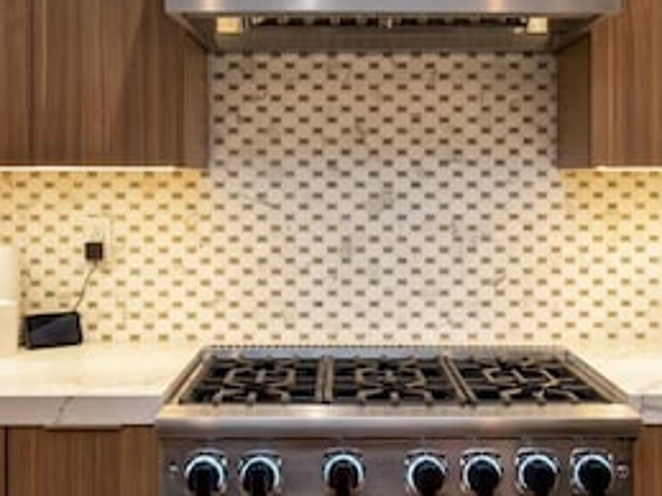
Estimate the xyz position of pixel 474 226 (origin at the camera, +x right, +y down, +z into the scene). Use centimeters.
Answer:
(36, -6, 290)

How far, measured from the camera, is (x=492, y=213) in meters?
2.90

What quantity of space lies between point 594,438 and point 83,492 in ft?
3.22

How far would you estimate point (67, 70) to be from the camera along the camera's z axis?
8.26 feet

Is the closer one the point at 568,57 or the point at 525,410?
the point at 525,410

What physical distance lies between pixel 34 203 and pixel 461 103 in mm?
1105

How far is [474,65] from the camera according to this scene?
113 inches

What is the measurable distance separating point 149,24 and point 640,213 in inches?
51.2

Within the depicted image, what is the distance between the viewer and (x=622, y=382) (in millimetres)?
2366

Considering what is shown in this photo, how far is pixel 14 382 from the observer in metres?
2.37

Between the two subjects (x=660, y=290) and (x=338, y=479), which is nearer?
(x=338, y=479)

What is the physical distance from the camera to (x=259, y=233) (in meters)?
2.91

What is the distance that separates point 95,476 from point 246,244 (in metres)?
0.83

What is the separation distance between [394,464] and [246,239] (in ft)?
3.00

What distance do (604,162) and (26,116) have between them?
4.20 feet

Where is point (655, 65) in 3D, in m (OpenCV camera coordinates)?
(0.72, -0.40, 2.49)

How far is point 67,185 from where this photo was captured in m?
2.91

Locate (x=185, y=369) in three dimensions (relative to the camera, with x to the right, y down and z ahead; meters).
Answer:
(-0.32, 0.26, 2.54)

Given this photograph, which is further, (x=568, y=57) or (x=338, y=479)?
(x=568, y=57)

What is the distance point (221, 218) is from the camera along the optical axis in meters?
2.91

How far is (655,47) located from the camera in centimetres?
249
